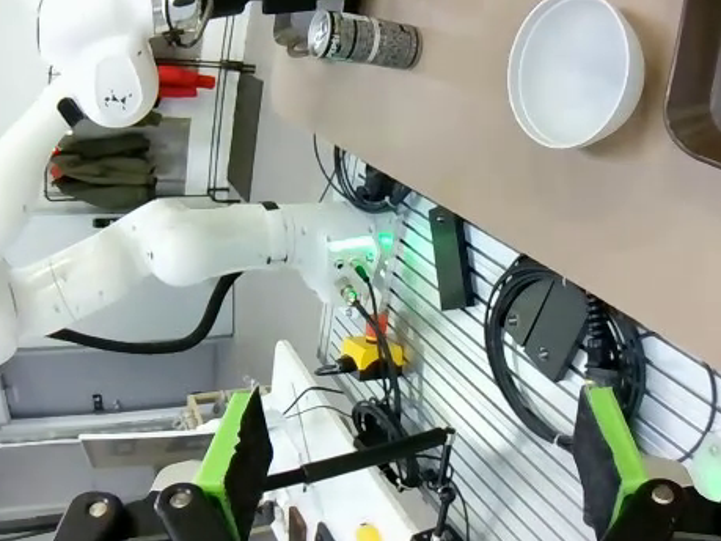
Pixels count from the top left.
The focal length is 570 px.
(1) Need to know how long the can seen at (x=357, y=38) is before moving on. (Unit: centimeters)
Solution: I'd guess 12 centimeters.
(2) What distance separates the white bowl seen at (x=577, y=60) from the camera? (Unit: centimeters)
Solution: The white bowl seen at (x=577, y=60) sits about 42 centimeters away.
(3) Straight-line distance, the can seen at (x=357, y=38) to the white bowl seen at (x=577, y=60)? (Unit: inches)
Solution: approx 10 inches
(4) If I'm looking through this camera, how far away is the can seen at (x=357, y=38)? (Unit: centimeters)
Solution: 57 centimeters from the camera.
